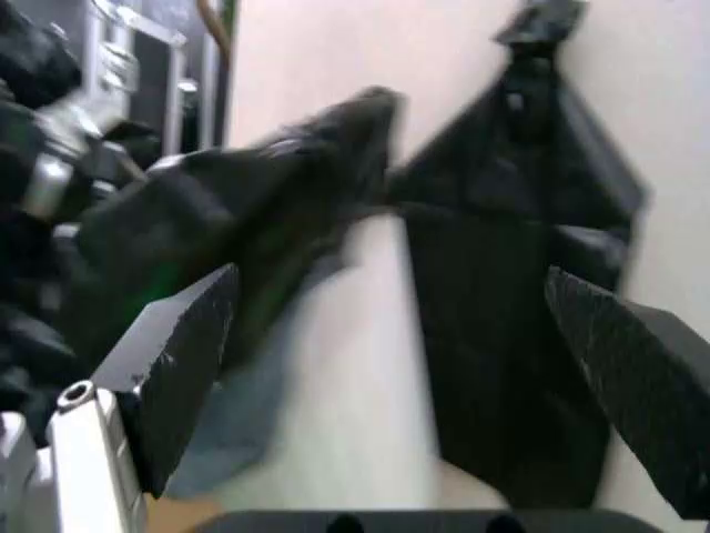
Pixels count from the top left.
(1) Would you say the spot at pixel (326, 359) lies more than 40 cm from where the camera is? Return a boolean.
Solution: True
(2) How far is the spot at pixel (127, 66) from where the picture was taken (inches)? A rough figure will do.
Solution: ~39 in.
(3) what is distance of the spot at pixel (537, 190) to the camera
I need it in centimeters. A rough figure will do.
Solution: ~35 cm.
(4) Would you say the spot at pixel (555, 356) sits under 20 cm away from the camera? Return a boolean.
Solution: False
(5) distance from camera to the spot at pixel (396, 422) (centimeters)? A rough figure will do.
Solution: ~50 cm.
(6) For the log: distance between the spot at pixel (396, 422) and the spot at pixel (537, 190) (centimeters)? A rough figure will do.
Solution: ~29 cm.
